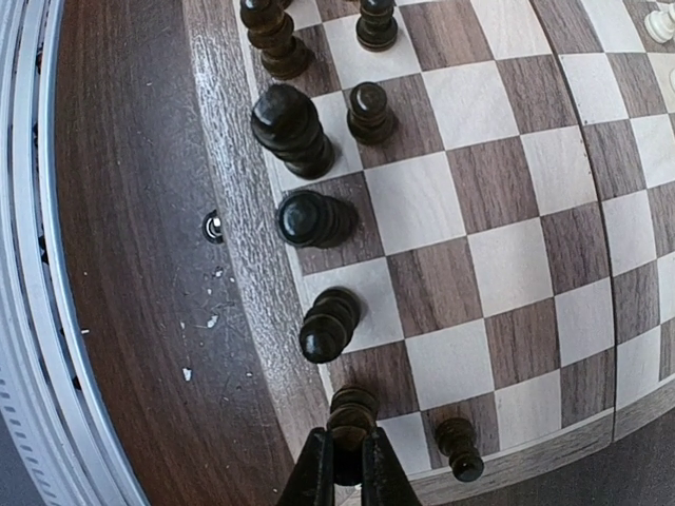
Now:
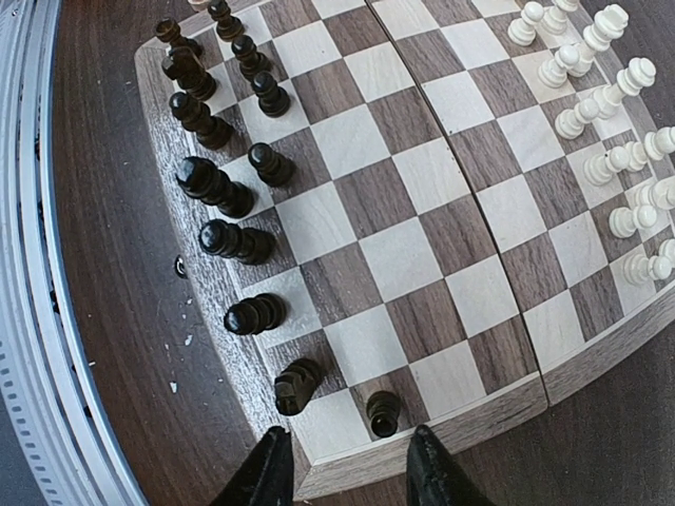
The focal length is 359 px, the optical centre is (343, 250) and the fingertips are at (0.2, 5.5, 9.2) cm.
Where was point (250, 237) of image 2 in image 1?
[336, 215]
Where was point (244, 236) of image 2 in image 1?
[332, 215]
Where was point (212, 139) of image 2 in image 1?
[284, 66]
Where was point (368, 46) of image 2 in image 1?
out of view
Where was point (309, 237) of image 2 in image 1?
[405, 221]
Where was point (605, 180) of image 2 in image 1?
out of view
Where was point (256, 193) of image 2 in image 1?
[339, 149]
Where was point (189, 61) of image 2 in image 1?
out of view
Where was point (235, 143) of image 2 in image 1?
[315, 76]
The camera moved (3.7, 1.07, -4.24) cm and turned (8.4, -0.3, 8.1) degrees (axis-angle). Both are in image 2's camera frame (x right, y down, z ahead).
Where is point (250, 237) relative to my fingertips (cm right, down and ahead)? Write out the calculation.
Match in image 1: (336, 215)
Lens distortion: small
Without the rotation = (336, 215) rotated by (-8.4, 0.3, -8.1) degrees = (337, 269)
Shift in x = 337 - 250 = 87 px
Pixels from centre = 337 - 343 = -6 px
Depth = (focal length * move right - pixels from centre * move ahead) / shift = (359 * 3.7 - (-6) * (-4.24)) / 87 = (1328.3 - 25.44) / 87 = 1302.86 / 87 = 15.0 cm
Right of the camera = (x - centre x) * depth / focal length = (250 - 343) * 15.0 / 359 = -3.9 cm
Down from the camera = (y - centre y) * depth / focal length = (237 - 250) * 15.0 / 359 = -0.5 cm
Offset = (right, down, depth) - fingertips = (-3.9, -0.5, 15.0) - (0.2, 5.5, 9.2) = (-4.1, -6.0, 5.8) cm
Between the fingers? no
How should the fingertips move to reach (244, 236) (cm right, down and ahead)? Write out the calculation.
Match in image 1: (332, 215)
Lens distortion: small
Without the rotation = (332, 215) rotated by (-8.4, 0.3, -8.1) degrees = (333, 269)
Shift in x = 333 - 244 = 89 px
Pixels from centre = 333 - 343 = -10 px
Depth = (focal length * move right - pixels from centre * move ahead) / shift = (359 * 3.7 - (-10) * (-4.24)) / 89 = (1328.3 - 42.4) / 89 = 1285.9 / 89 = 14.4 cm
Right of the camera = (x - centre x) * depth / focal length = (244 - 343) * 14.4 / 359 = -4.0 cm
Down from the camera = (y - centre y) * depth / focal length = (236 - 250) * 14.4 / 359 = -0.6 cm
Offset = (right, down, depth) - fingertips = (-4.0, -0.6, 14.4) - (0.2, 5.5, 9.2) = (-4.2, -6.1, 5.2) cm
Between the fingers? no
